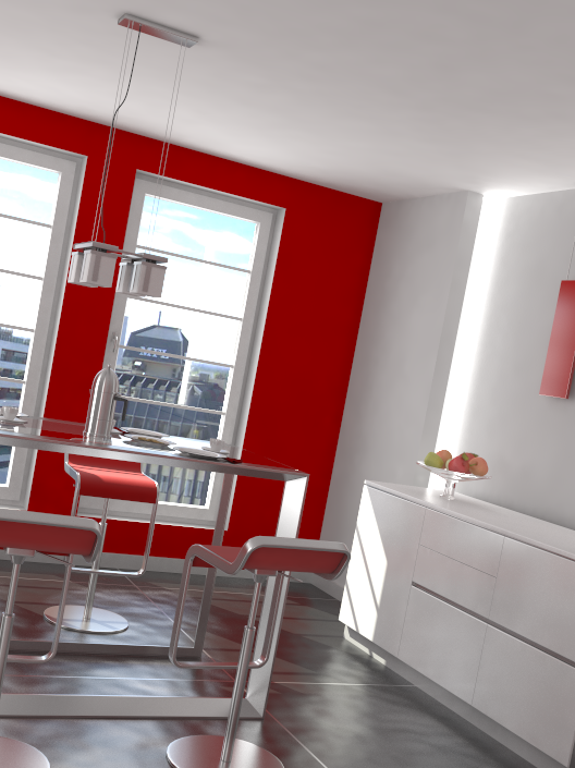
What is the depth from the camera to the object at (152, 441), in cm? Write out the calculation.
Edges: (129, 439), (173, 443)
Real size parallel to the image plane ≈ 17.6 cm
Apparent size = √((173 - 129)² + (443 - 439)²) = 44 px
Focal length ≈ 970 px
Depth = focal length × real size / apparent size = 970 × 17.6 / 44 = 388.0 cm
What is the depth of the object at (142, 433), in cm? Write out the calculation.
Edges: (121, 430), (168, 436)
Real size parallel to the image plane ≈ 20.5 cm
Apparent size = √((168 - 121)² + (436 - 430)²) = 47 px
Depth = focal length × real size / apparent size = 970 × 20.5 / 47 = 423.1 cm
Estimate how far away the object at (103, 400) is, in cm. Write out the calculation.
Edges: (109, 365), (95, 443)
Real size parallel to the image plane ≈ 31.4 cm
Apparent size = √((109 - 95)² + (443 - 365)²) = 79 px
Depth = focal length × real size / apparent size = 970 × 31.4 / 79 = 385.5 cm
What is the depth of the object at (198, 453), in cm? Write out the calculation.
Edges: (176, 447), (227, 456)
Real size parallel to the image plane ≈ 20.2 cm
Apparent size = √((227 - 176)² + (456 - 447)²) = 52 px
Depth = focal length × real size / apparent size = 970 × 20.2 / 52 = 376.8 cm
